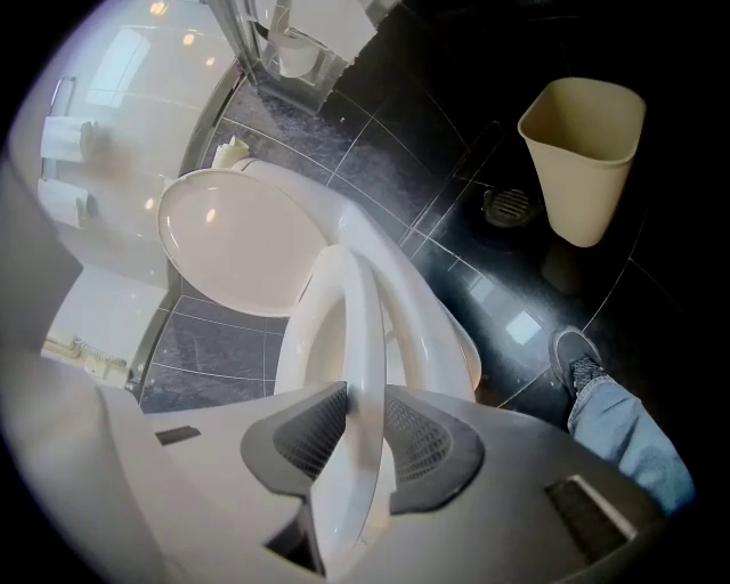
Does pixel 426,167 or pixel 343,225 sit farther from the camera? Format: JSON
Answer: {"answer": "pixel 426,167"}
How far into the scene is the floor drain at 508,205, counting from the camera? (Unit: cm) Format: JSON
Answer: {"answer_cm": 43.9}
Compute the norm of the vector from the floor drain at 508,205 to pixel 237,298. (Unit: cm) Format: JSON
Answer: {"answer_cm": 88.8}
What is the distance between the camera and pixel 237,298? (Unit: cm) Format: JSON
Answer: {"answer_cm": 41.7}
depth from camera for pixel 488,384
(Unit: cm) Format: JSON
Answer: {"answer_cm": 41.0}
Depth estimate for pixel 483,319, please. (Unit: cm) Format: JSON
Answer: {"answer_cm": 46.8}
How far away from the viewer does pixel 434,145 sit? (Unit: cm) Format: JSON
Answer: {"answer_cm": 51.7}
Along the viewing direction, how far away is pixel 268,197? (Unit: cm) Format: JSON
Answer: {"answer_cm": 30.0}
